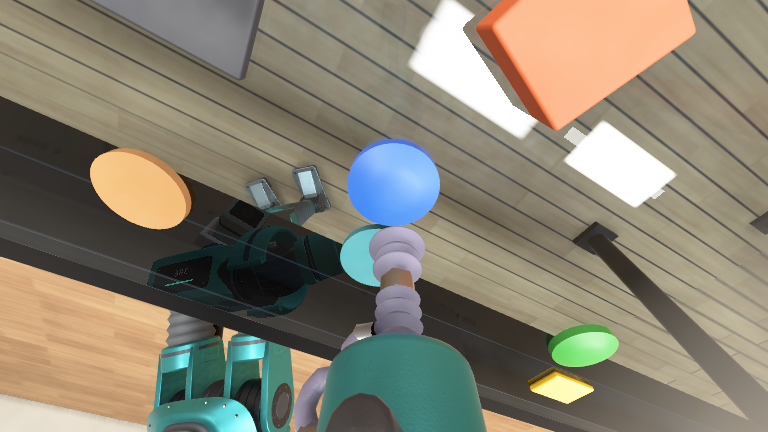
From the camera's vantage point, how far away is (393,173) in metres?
0.168

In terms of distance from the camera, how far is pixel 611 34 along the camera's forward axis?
0.114 metres

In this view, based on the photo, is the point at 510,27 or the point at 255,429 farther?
the point at 255,429

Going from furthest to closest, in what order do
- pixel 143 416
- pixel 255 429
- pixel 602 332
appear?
1. pixel 143 416
2. pixel 255 429
3. pixel 602 332

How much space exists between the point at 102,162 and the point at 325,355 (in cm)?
26.1

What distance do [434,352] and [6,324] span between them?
9.265 ft

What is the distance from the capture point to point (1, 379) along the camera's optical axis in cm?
203.3

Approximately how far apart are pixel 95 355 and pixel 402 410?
272.4 centimetres

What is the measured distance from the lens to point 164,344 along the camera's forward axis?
1.723m

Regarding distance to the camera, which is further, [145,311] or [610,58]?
[145,311]

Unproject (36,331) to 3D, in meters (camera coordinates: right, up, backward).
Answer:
(-2.102, -0.699, -1.684)

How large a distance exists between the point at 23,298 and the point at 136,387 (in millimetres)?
977

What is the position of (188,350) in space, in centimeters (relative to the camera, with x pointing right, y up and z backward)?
(-43.1, -29.6, -61.3)

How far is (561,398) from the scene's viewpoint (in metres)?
0.331

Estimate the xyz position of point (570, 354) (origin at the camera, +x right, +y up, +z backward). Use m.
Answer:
(0.179, -0.133, -0.268)

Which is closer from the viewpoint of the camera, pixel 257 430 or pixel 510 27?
pixel 510 27

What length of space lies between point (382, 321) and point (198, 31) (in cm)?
16.1

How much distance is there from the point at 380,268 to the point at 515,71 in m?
0.107

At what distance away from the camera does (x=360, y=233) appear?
0.204m

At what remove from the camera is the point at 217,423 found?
1.665ft

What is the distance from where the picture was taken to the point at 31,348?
70.50 inches

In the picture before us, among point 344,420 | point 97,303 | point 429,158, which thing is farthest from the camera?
point 97,303

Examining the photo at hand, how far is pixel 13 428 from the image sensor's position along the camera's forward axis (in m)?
2.074
